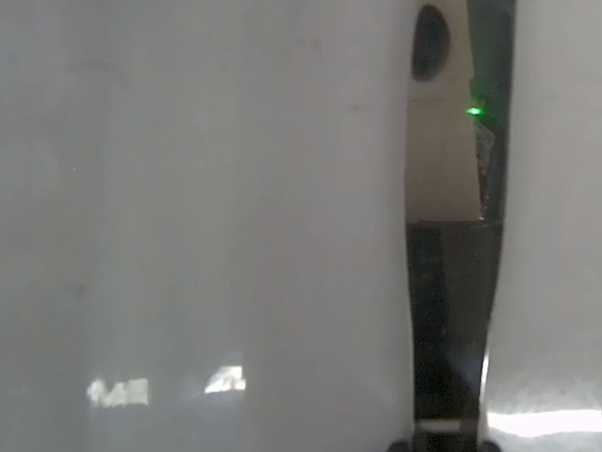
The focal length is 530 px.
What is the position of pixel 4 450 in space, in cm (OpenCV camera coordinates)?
(-4.7, 3.5, 11.1)

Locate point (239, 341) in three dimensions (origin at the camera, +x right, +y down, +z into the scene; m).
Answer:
(-0.009, 0.018, 0.100)

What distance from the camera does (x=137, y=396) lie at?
0.345ft

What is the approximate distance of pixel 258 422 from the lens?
0.10 metres

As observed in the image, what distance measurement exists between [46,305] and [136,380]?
0.059 ft

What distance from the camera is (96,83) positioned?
0.09 m

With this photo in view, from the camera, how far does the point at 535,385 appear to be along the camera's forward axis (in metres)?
0.10

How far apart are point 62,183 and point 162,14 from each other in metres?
0.03

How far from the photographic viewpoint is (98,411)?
107mm

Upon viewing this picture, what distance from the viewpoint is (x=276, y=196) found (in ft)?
0.30

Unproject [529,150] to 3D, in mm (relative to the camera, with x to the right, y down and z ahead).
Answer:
(37, -11, 81)

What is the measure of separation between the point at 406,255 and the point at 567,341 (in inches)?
1.33

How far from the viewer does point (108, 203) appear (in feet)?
0.31

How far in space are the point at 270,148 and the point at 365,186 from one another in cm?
1.6

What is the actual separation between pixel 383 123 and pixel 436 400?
4.5 centimetres

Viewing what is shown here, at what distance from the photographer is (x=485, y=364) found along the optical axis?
8.8 cm

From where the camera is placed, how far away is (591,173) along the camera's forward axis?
8.0 cm

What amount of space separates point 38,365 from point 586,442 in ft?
0.32
